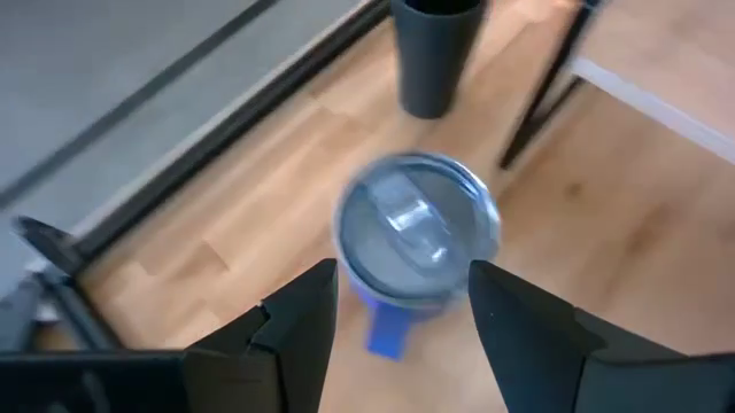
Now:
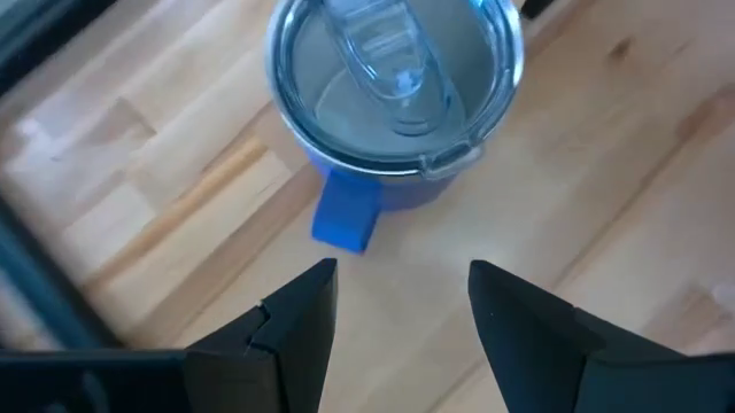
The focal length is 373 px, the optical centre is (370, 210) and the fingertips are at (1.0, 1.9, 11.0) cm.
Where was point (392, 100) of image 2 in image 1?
[417, 253]
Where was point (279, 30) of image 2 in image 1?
[338, 208]
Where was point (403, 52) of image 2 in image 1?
[422, 221]
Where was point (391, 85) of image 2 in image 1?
[415, 245]
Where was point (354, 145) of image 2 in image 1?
[396, 285]
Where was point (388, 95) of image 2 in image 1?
[415, 250]
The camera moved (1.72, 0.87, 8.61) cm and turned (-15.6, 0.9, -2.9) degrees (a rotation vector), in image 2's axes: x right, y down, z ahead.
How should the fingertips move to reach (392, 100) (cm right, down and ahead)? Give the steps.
In image 1: (417, 253)
Lens distortion: small
Without the rotation = (417, 253) rotated by (15.6, -0.9, 2.9) degrees = (412, 153)
Disparity in y = 153 − 100 = 53 px
Pixels from centre = 153 − 210 = -57 px
Depth = (focal length × move down − pixels from centre × move ahead) / disparity = (373 × 0.87 − (-57) × 8.61) / 53 = (324.51 − (-490.77)) / 53 = 815.28 / 53 = 15.4 cm
Right of the camera = (x − centre x) × depth / focal length = (392 − 370) × 15.4 / 373 = 0.9 cm
Down from the camera = (y − centre y) × depth / focal length = (100 − 210) × 15.4 / 373 = -4.5 cm
From the fingertips = (right, down, depth) − fingertips = (0.9, -4.5, 15.4) − (1.0, 1.9, 11.0) = (-0.1, -6.4, 4.4) cm
Is that point where the fingertips would close? no
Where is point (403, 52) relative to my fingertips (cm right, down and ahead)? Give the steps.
In image 1: (422, 221)
Lens distortion: small
Without the rotation = (422, 221) rotated by (15.6, -0.9, 2.9) degrees = (419, 120)
Disparity in y = 120 − 52 = 68 px
Pixels from centre = 120 − 210 = -90 px
Depth = (focal length × move down − pixels from centre × move ahead) / disparity = (373 × 0.87 − (-90) × 8.61) / 68 = (324.51 − (-774.9)) / 68 = 1099.41 / 68 = 16.2 cm
Right of the camera = (x − centre x) × depth / focal length = (403 − 370) × 16.2 / 373 = 1.4 cm
Down from the camera = (y − centre y) × depth / focal length = (52 − 210) × 16.2 / 373 = -6.9 cm
From the fingertips = (right, down, depth) − fingertips = (1.4, -6.9, 16.2) − (1.0, 1.9, 11.0) = (0.4, -8.8, 5.2) cm
Is that point where the fingertips would close? no
